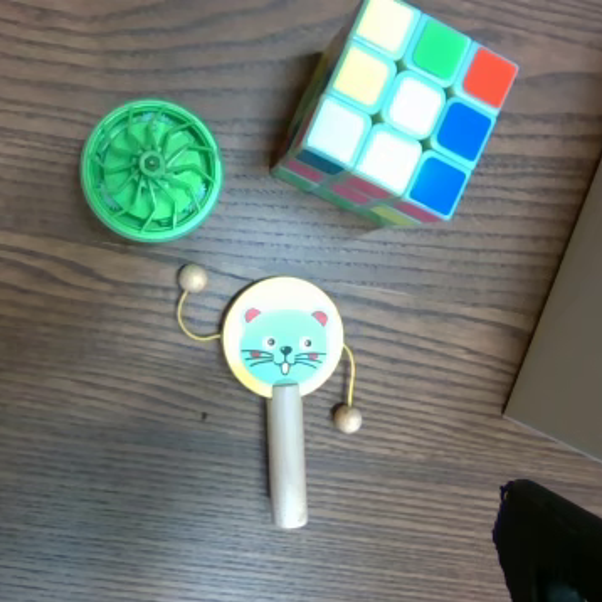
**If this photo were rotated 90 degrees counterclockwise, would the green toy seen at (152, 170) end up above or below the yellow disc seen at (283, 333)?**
below

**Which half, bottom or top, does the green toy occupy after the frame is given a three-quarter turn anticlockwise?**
top

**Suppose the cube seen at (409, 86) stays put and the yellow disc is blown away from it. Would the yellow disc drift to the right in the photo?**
no

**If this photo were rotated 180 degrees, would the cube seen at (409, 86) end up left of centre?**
yes

